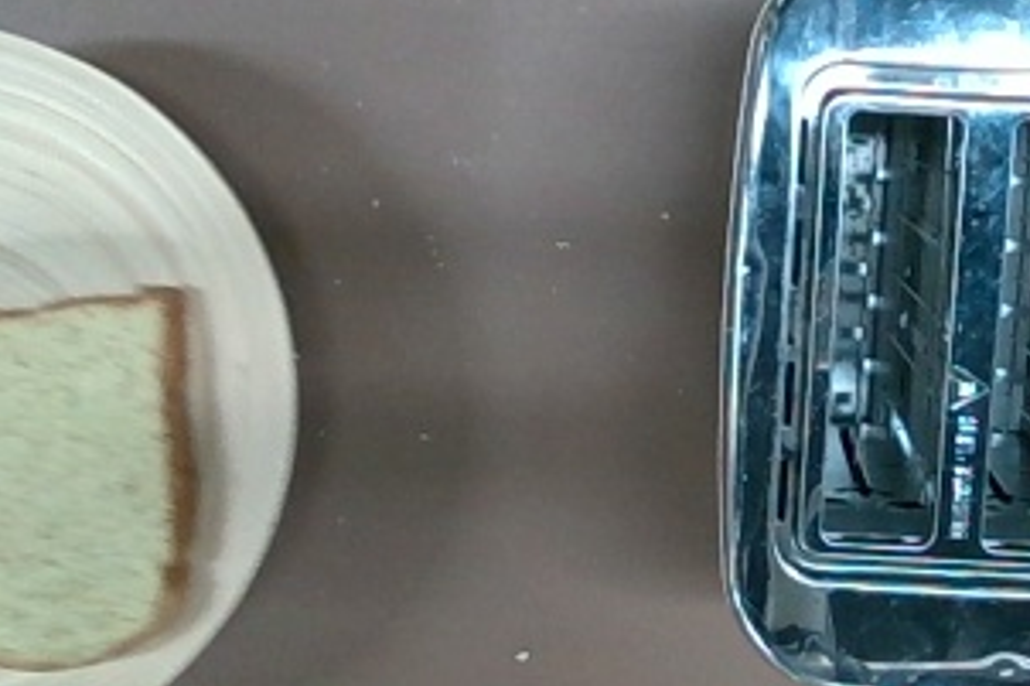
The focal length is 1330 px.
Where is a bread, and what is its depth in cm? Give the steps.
Pixel: (49, 424)
Edges: (36, 308), (75, 664)
Span in the image = √((75 − 36)² + (664 − 308)²) = 358 px
Physical span ≈ 16.1 cm
Distance = focal length × physical span / span in the image = 1330 × 16.1 / 358 = 59.8 cm
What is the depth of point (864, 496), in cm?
43.0
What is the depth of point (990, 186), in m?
0.41
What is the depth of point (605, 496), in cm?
60.5
